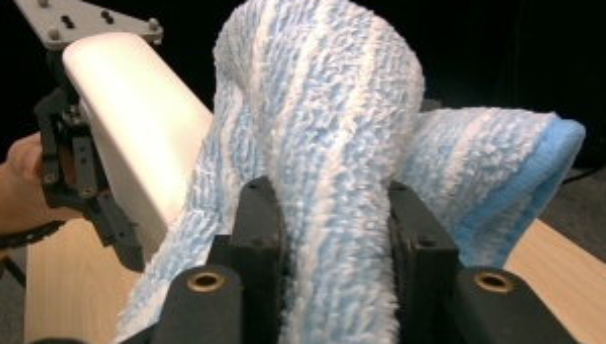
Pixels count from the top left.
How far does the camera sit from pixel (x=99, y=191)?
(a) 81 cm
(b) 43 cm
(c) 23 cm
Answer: (c)
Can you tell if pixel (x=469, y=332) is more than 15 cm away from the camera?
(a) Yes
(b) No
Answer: (b)
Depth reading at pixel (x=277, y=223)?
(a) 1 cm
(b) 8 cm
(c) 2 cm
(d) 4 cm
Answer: (b)
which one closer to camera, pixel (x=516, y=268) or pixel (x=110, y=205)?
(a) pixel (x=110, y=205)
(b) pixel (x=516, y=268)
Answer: (a)
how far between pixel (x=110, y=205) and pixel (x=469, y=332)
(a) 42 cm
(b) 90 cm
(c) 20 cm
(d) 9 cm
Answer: (c)
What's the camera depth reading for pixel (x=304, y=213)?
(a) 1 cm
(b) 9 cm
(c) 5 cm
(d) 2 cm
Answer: (b)
